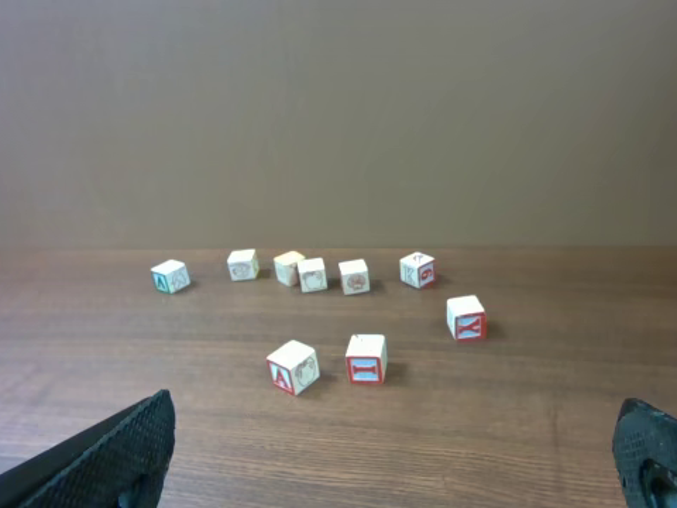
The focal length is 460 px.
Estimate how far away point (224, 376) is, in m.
0.40
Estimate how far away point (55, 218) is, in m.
0.70
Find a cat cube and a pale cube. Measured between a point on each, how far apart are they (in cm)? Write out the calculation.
Cat cube: at (168, 274), depth ≈ 54.6 cm
Pale cube: at (353, 268), depth ≈ 51.7 cm
Gap in the image plane ≈ 22.4 cm
Depth gap = 54.6 − 51.7 = 2.9 cm
Straight-line distance = √(gap in the image plane² + depth gap²) = √(22.4² + 2.9²) = 22.6 cm
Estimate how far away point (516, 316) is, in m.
0.46
